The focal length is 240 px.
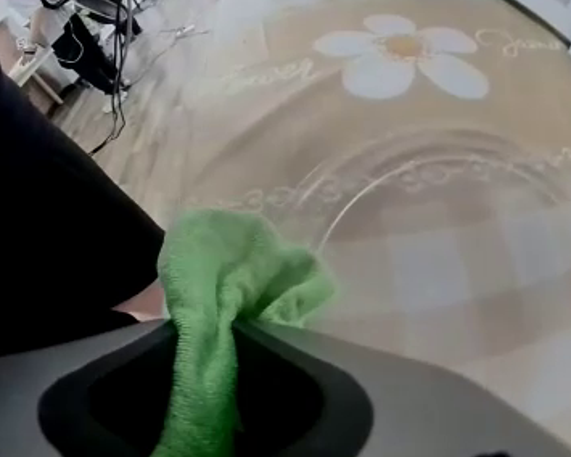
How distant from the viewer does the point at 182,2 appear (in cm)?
273.5

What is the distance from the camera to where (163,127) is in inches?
57.20

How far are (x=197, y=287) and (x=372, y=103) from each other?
0.190m

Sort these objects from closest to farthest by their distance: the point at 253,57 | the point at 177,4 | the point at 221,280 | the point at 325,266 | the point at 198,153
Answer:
the point at 221,280 < the point at 325,266 < the point at 198,153 < the point at 253,57 < the point at 177,4

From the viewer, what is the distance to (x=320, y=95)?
202 millimetres

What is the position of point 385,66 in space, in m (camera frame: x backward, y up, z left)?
(-0.208, 0.147, -0.103)

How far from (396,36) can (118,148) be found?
6.154ft

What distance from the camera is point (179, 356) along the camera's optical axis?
0.089 metres

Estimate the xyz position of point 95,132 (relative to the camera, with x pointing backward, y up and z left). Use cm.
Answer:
(-163.2, 86.5, 166.7)

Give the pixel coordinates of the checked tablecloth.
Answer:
(525, 325)

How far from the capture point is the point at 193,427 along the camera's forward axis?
0.282ft

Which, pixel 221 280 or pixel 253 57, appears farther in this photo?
pixel 253 57

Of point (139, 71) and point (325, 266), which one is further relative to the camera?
point (139, 71)

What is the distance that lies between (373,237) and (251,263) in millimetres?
73

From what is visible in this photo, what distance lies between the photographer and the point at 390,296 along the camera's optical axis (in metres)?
0.131

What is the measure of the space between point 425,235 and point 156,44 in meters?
3.460

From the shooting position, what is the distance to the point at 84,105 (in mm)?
1935

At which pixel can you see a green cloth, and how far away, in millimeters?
(227, 293), 108 millimeters

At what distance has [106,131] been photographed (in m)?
1.596
